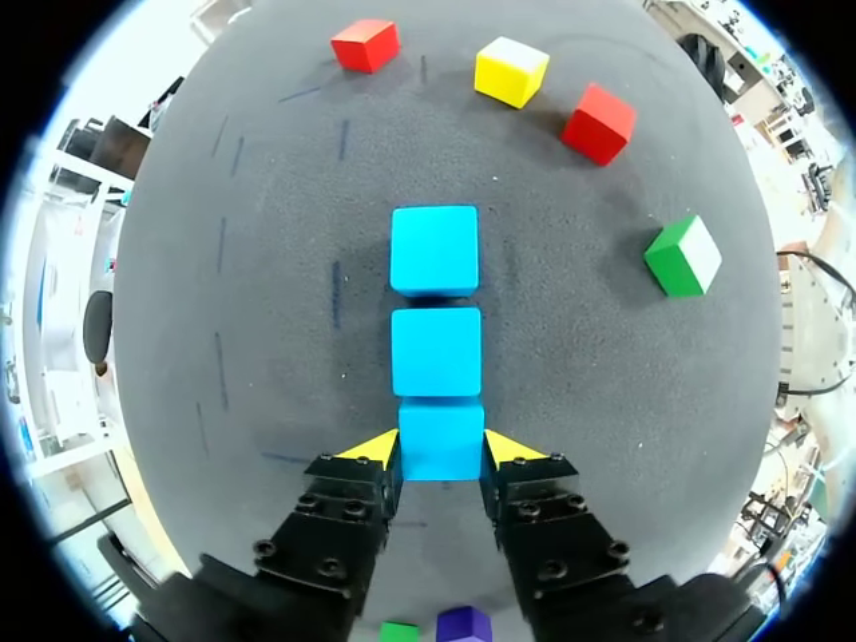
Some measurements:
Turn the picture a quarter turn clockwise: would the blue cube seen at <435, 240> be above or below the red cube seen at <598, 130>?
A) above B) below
A

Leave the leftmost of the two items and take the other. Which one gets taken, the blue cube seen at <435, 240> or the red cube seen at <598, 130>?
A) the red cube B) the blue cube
A

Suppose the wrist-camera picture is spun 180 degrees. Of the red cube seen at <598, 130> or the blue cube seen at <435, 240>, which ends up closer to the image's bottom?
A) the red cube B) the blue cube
A

